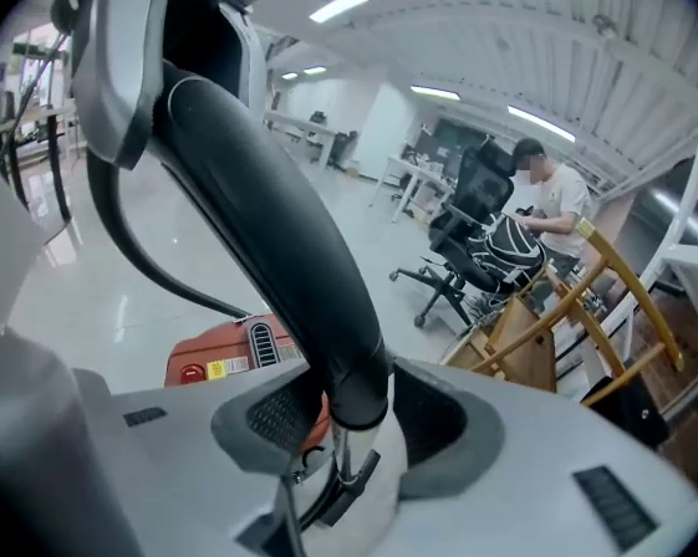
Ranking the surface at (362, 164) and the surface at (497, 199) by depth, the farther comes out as the surface at (362, 164).
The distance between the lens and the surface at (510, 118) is 2232 millimeters.
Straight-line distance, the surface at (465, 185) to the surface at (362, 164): 3746 millimeters.
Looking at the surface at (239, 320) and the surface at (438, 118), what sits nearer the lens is the surface at (239, 320).
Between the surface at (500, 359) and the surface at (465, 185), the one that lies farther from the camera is the surface at (465, 185).
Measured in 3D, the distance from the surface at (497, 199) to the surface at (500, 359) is 1155 millimeters.
